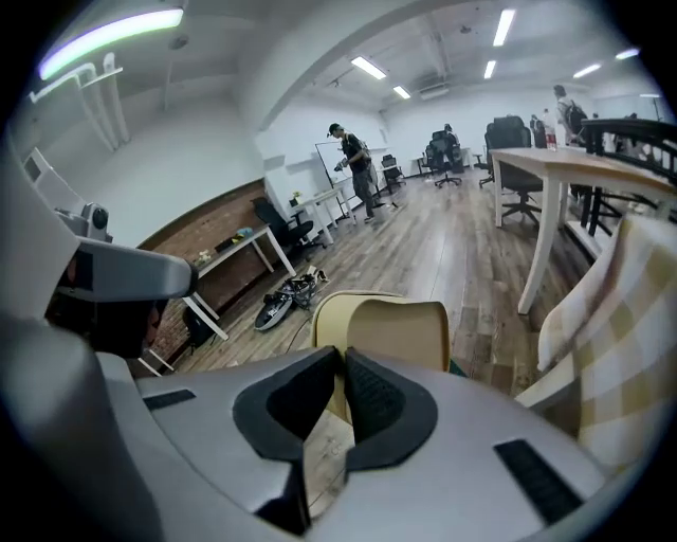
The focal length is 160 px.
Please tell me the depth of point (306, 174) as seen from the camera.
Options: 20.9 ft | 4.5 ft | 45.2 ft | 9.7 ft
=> 9.7 ft
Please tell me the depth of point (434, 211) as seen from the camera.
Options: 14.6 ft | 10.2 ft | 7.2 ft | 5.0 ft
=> 7.2 ft
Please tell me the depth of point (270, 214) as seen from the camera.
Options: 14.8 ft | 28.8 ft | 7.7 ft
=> 7.7 ft
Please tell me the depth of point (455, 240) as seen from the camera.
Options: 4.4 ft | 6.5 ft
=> 4.4 ft
